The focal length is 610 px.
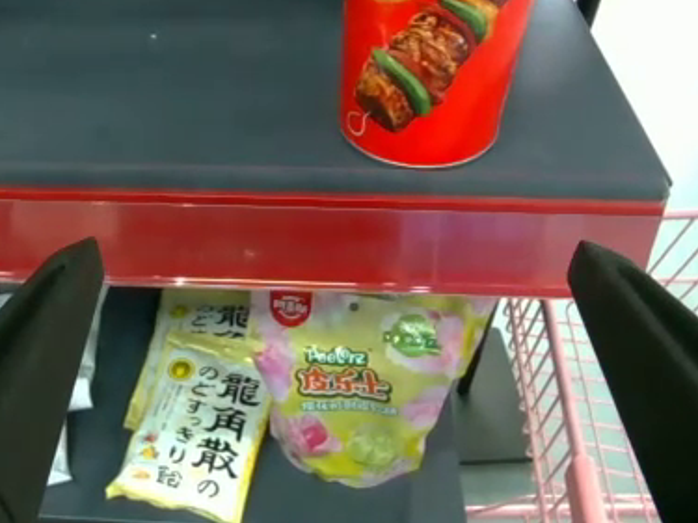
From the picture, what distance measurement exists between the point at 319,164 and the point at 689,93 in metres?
2.263

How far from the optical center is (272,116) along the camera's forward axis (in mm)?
259

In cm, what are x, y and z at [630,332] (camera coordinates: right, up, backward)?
(4.6, -1.2, -10.8)

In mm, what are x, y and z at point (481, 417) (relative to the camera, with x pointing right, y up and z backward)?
(234, -287, -1140)

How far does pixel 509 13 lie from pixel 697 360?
138 millimetres

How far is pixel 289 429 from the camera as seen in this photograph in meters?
0.537

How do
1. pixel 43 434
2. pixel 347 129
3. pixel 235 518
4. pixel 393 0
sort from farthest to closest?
pixel 235 518 → pixel 347 129 → pixel 393 0 → pixel 43 434

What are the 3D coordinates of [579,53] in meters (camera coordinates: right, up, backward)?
(0.105, 0.097, -0.302)

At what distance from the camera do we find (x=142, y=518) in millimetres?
535

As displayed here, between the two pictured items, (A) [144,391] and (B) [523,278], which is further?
(A) [144,391]

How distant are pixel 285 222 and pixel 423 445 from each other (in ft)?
1.424

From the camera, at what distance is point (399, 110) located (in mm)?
223

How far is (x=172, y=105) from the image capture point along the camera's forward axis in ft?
0.865

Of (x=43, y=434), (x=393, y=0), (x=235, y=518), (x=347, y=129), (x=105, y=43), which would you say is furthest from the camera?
(x=235, y=518)

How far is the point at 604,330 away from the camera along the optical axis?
116 mm

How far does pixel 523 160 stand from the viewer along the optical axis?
24.2cm

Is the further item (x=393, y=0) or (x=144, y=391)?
(x=144, y=391)

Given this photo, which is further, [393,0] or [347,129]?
[347,129]

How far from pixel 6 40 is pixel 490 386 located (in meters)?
1.034

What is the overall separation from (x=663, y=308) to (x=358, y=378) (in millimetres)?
396

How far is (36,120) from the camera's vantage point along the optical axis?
25.3 centimetres

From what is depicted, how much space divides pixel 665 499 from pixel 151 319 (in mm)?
648

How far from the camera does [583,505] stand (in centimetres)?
36.4
